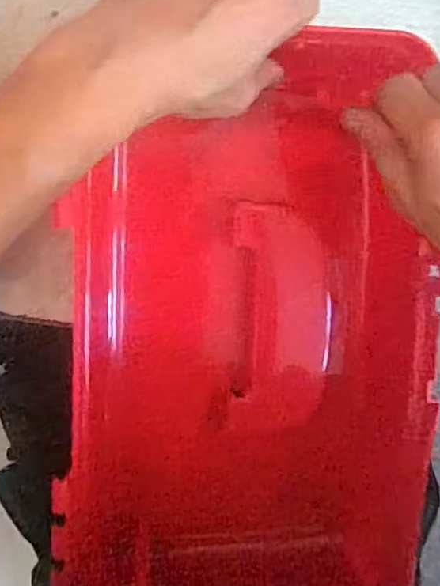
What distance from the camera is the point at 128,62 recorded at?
250mm

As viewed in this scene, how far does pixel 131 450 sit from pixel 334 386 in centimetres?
13.5

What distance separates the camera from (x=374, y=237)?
1.311ft

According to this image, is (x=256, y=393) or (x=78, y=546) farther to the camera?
(x=256, y=393)

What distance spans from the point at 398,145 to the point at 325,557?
0.248 metres

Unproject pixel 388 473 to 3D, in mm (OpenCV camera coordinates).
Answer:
(104, 109, 392)

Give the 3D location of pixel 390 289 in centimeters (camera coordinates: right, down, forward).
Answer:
(11.1, -0.4, 40.1)

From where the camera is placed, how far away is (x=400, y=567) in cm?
37.7

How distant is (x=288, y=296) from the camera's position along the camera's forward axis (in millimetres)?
409

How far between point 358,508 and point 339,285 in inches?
5.39

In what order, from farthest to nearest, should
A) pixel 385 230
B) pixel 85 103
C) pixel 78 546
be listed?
pixel 385 230 > pixel 78 546 > pixel 85 103

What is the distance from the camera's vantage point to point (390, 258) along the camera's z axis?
39.9cm

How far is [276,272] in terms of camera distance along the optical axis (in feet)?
1.340

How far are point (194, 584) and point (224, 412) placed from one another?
9.8 centimetres

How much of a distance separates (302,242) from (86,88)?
201mm

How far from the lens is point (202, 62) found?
0.264 m

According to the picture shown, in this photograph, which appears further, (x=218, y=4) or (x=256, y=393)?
(x=256, y=393)

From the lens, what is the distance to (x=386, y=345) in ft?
1.324

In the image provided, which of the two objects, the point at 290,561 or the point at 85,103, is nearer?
the point at 85,103

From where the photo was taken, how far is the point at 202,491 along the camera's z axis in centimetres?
39.3

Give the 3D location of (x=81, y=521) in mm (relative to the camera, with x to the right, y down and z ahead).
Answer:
(-77, 125, 351)

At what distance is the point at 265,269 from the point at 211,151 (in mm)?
86

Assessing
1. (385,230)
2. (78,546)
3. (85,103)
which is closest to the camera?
(85,103)
